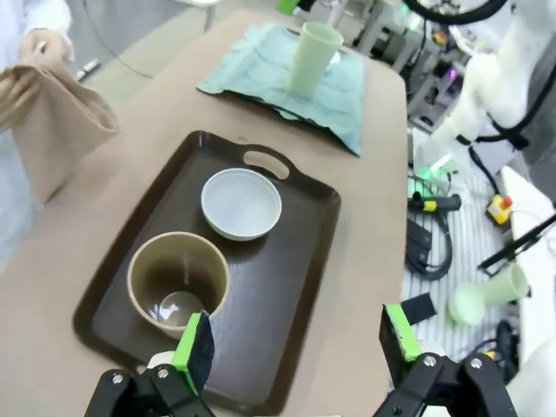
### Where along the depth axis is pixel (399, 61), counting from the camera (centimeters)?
Somewhere near 202.5 centimeters.

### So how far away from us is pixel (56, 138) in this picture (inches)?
It's about 13.7 inches away.

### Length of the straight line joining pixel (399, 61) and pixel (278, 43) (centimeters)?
The distance is about 166.7 centimeters.

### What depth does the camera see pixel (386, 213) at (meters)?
0.585 meters or so.

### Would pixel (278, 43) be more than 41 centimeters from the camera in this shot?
yes

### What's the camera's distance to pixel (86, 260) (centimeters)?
Approximately 38.4 centimeters.

